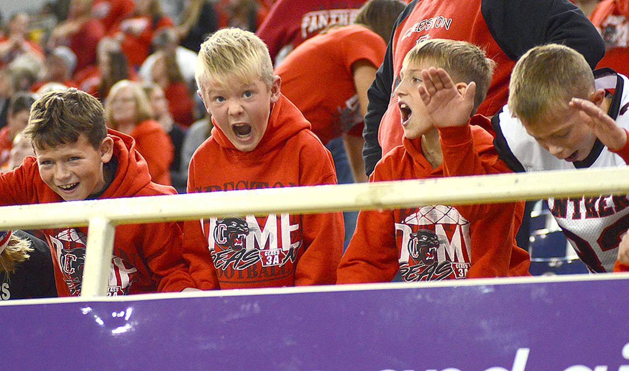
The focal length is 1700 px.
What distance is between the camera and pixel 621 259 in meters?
3.90

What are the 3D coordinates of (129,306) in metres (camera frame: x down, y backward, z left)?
(0.24, -3.42, 0.37)

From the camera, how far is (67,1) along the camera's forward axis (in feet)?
68.2

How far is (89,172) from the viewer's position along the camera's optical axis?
5113mm

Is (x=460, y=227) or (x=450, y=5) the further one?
(x=450, y=5)

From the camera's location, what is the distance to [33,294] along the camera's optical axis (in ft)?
18.3

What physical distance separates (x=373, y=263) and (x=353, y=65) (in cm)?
229

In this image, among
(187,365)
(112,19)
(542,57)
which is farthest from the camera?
(112,19)

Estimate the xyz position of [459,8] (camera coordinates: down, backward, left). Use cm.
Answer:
(-57, -548, -47)

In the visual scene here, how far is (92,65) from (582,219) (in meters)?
13.6

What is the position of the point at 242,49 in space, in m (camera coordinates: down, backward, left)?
(-0.41, -5.16, 0.22)

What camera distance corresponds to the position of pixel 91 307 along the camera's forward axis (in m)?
3.43

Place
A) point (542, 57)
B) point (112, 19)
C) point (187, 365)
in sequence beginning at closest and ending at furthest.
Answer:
point (187, 365)
point (542, 57)
point (112, 19)

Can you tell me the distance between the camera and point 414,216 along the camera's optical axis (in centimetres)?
466

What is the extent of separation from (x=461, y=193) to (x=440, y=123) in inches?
39.2

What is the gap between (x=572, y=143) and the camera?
412 cm

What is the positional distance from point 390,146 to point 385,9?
2.29 metres

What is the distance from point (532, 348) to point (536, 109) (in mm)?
1126

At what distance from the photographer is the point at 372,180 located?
4859mm

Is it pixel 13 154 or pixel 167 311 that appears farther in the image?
pixel 13 154

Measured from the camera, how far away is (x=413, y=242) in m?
4.66

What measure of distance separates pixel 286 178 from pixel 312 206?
1888 millimetres
